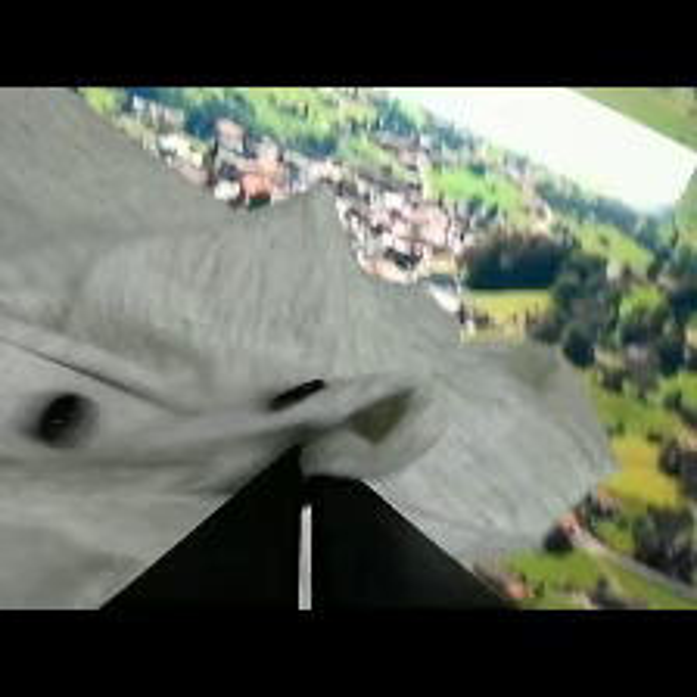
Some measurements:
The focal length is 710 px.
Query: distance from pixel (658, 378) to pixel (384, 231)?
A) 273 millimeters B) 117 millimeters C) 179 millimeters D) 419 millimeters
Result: C
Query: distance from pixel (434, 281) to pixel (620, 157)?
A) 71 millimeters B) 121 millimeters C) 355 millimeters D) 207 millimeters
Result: B
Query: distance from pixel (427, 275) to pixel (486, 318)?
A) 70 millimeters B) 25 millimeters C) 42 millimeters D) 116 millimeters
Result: C
